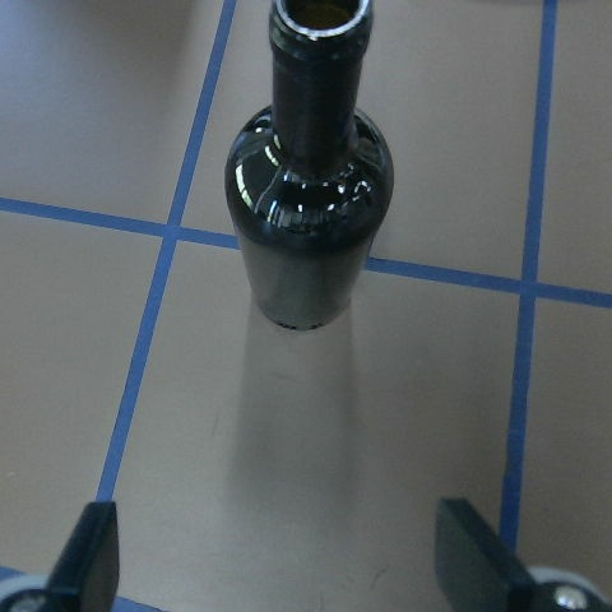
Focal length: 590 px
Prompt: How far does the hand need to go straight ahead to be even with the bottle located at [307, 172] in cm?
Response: ~7.4 cm.

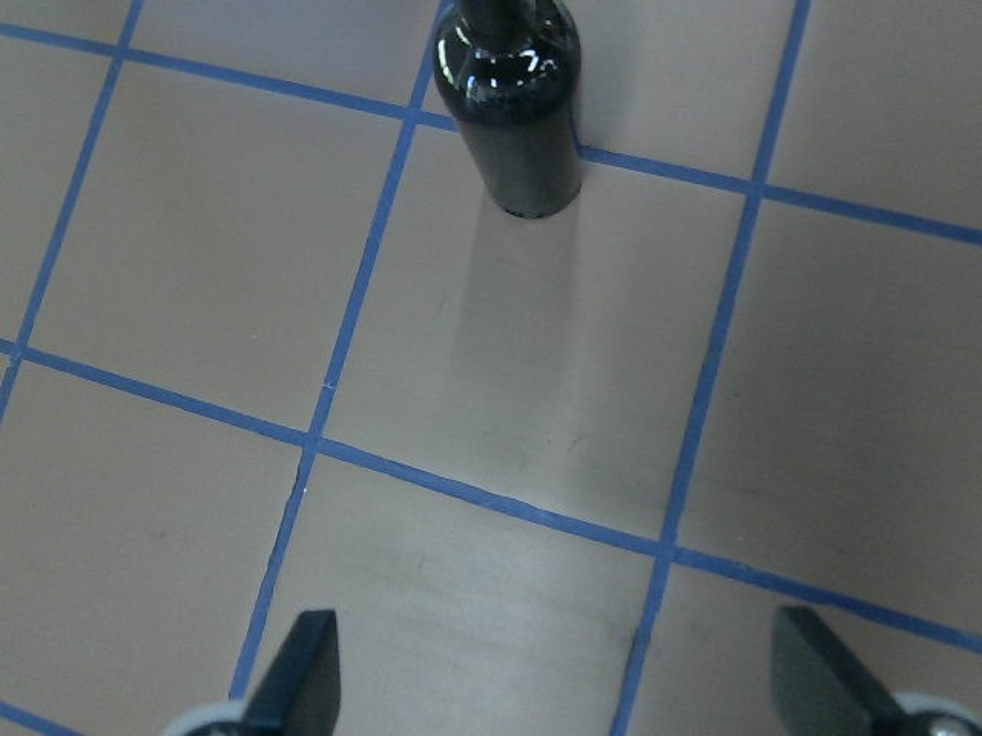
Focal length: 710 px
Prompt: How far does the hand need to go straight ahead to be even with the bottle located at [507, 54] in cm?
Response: ~17.3 cm.

